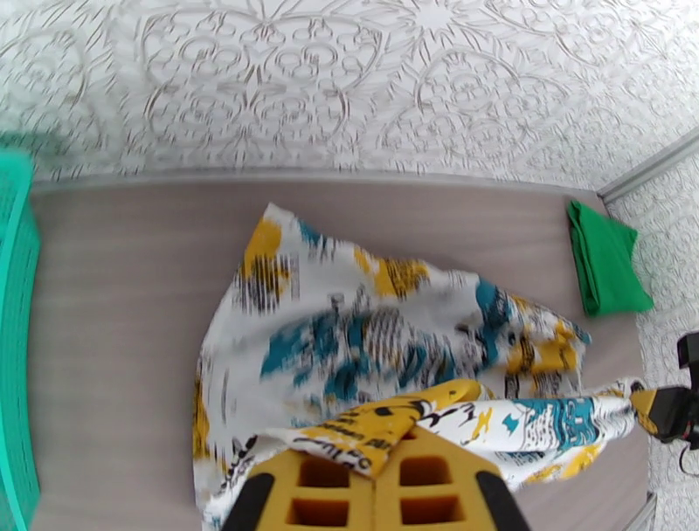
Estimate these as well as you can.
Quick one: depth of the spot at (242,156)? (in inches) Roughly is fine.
14 in
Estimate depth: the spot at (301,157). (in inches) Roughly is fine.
15 in
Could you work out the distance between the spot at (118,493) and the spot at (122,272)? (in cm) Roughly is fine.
21 cm
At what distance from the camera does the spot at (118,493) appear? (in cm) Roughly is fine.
21 cm
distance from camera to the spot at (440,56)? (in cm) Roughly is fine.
27 cm
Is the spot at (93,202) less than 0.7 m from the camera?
yes
